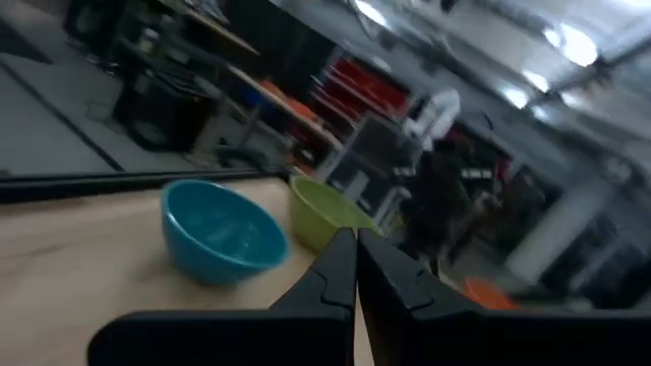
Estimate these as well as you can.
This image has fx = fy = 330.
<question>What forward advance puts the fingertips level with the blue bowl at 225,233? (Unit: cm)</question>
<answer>around 27.7 centimetres</answer>
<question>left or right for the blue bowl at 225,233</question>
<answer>left</answer>
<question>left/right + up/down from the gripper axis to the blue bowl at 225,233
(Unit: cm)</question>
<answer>left 14.2 centimetres, down 14.4 centimetres</answer>
